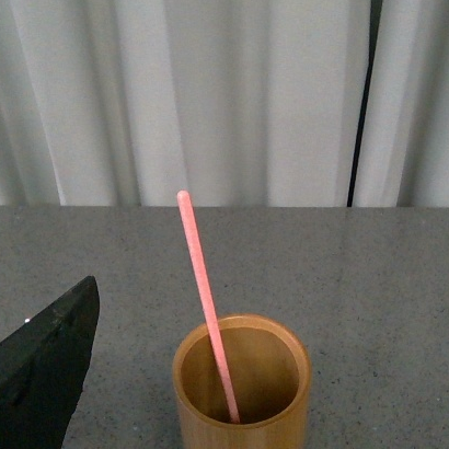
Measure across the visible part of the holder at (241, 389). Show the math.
Real size ≈ 7.8 cm
Edges: (173, 381), (310, 381)
Size in pixels = 310 − 173 = 137 px
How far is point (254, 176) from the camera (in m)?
0.67
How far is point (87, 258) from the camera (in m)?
0.55
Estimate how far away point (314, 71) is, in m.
0.54
